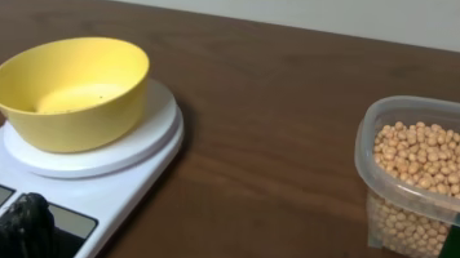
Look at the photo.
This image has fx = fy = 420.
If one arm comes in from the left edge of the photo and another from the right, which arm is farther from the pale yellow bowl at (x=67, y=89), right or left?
right

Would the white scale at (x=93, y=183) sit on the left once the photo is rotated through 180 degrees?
no

